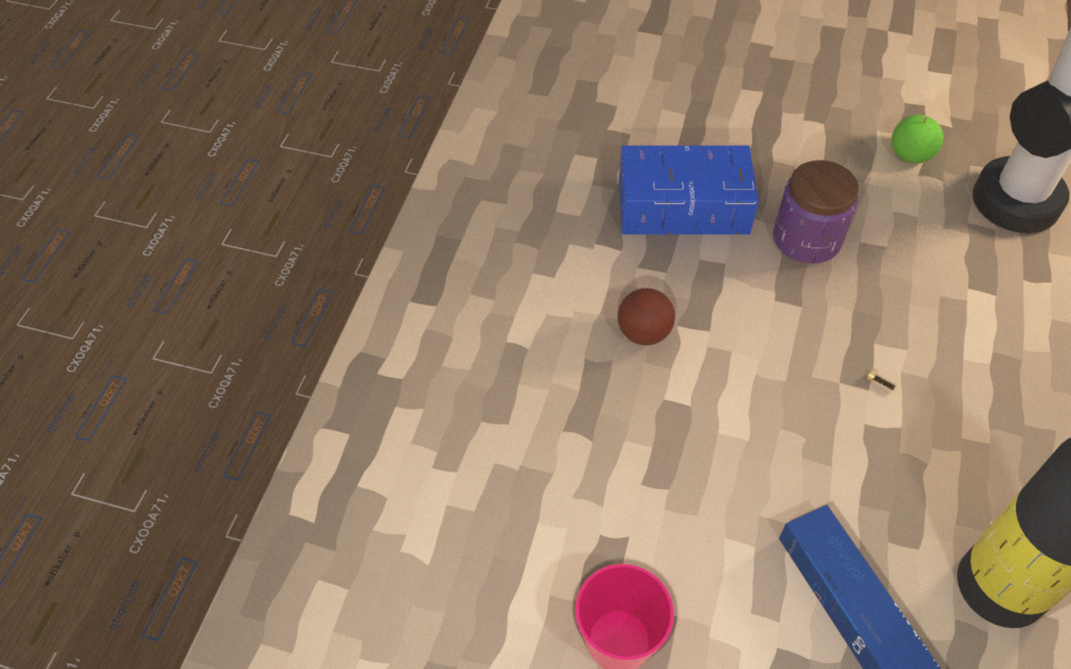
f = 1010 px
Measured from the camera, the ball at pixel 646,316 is 1.13 meters away.
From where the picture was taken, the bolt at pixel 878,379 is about 1.15 meters away.
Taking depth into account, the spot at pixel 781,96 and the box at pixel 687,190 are 0.30 meters apart.
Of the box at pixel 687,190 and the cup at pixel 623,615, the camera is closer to the cup.
